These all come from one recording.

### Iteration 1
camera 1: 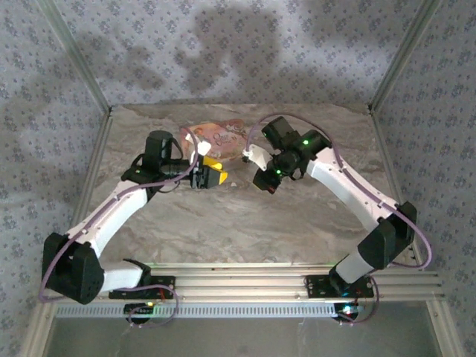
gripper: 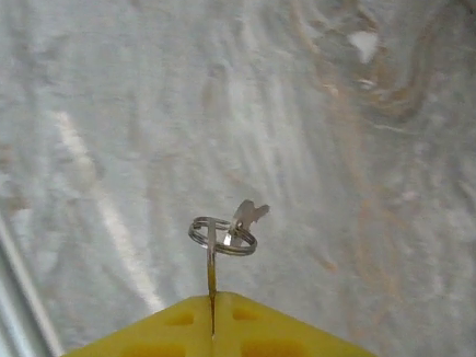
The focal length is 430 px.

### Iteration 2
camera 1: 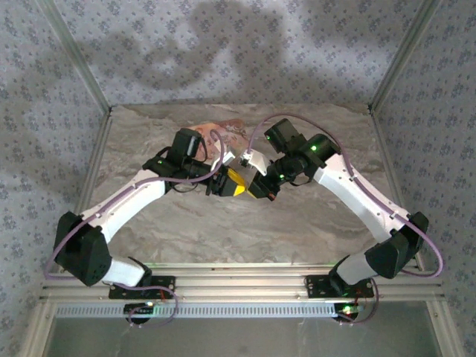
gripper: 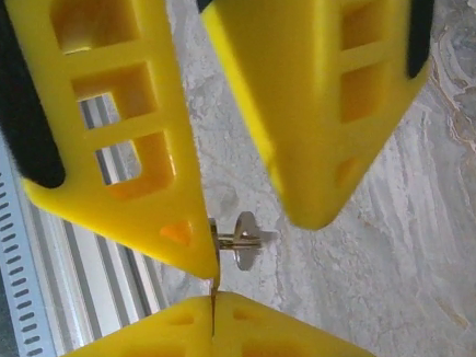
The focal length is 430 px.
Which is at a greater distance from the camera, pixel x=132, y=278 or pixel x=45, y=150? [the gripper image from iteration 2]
pixel x=132, y=278
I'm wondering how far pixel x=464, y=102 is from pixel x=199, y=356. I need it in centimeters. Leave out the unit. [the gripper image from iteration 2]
30.7
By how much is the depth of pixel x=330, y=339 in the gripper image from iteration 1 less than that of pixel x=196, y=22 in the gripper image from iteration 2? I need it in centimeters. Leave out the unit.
30.2
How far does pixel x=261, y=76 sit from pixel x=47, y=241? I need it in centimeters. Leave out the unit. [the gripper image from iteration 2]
36.1
